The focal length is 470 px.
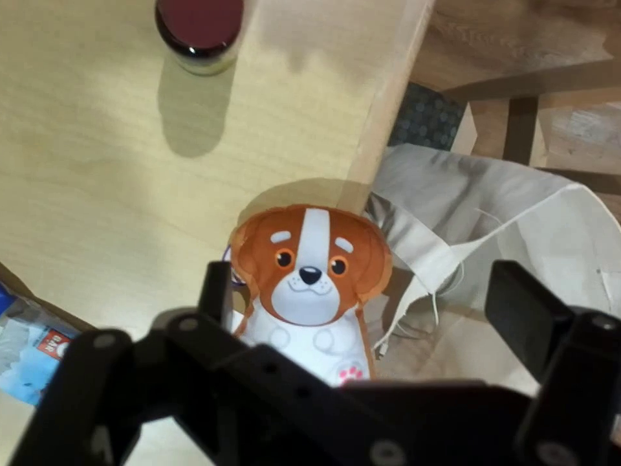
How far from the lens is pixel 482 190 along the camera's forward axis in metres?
0.39

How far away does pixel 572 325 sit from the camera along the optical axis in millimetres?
126

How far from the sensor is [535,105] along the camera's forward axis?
0.60 meters

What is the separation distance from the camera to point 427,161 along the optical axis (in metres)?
0.52

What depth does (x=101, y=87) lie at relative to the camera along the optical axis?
1.020 feet

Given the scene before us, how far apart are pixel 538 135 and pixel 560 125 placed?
732mm

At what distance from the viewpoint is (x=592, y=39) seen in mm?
1218

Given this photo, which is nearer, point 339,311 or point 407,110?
point 339,311

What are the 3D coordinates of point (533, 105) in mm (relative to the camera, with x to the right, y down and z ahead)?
(272, -157, 606)

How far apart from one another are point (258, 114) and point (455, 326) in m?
0.38

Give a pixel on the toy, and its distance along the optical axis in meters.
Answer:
(310, 279), 0.294 meters

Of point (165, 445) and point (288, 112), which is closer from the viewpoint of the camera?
point (288, 112)

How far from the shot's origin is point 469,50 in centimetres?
116.0

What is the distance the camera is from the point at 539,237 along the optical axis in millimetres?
434

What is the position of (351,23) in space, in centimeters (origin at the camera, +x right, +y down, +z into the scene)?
(2.8, -14.5, 33.3)

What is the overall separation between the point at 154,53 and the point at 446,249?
0.797 feet

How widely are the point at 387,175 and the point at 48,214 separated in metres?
0.35

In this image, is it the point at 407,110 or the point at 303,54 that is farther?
the point at 407,110
